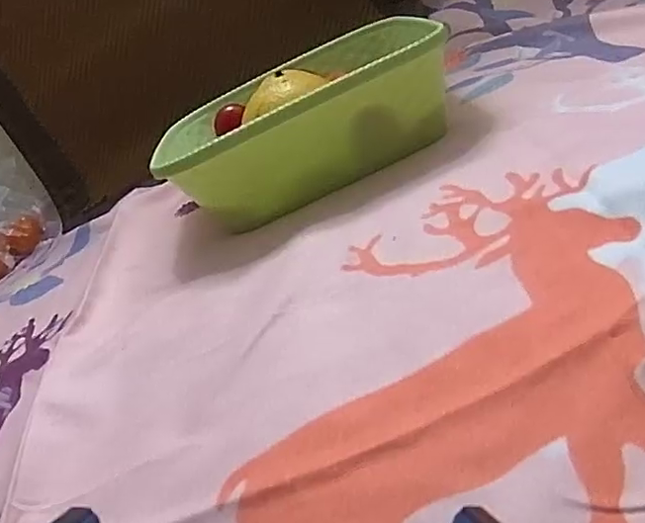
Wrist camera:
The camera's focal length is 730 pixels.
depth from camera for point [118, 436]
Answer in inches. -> 10.4 in
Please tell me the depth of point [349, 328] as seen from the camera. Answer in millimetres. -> 260 mm
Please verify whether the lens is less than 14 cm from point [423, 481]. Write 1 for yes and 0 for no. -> 0
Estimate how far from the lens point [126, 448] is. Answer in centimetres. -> 25.6 cm
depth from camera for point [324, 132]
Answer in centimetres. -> 36.1 cm
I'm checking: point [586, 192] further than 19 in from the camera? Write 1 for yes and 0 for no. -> 0
